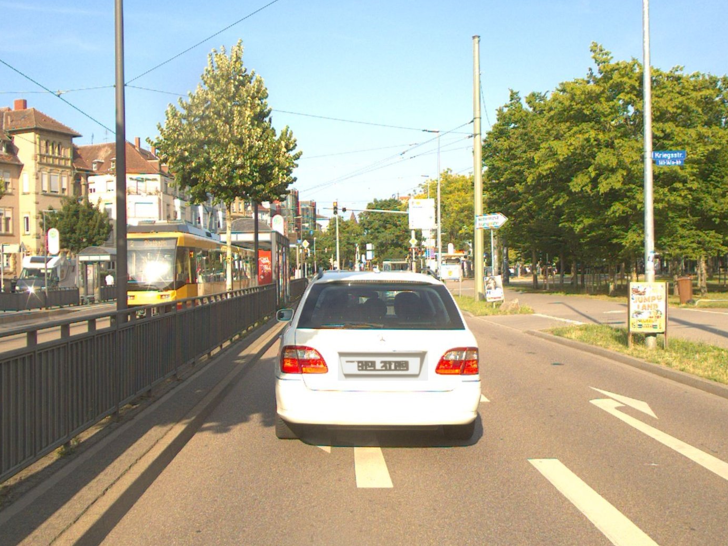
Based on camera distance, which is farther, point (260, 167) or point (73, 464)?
point (260, 167)

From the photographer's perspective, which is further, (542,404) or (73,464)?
(542,404)

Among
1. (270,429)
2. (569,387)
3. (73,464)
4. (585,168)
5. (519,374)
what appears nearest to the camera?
(73,464)

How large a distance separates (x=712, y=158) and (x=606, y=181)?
5116 millimetres

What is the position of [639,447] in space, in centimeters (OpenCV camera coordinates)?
(241, 145, 748)

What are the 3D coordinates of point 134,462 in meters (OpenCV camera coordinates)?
(-1.67, 1.31, 6.18)

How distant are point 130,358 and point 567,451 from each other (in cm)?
414

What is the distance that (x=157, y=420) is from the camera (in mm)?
7917

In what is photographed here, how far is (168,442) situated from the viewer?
22.8 ft

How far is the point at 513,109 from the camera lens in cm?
4726

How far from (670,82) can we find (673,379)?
84.6 ft

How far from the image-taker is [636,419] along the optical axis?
8805 millimetres

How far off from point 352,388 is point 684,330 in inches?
571

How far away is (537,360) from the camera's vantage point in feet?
47.0

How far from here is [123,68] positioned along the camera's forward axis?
8487mm

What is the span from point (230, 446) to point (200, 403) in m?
1.65

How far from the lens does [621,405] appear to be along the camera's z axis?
962 centimetres

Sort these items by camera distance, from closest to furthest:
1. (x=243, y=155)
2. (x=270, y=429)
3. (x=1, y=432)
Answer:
(x=1, y=432) → (x=270, y=429) → (x=243, y=155)

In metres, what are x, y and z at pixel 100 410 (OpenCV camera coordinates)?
(-2.20, 1.09, 7.11)

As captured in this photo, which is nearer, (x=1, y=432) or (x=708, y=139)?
(x=1, y=432)

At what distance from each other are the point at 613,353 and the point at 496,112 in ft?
128

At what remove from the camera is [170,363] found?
33.1 feet

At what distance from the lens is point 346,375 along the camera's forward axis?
6.53 meters
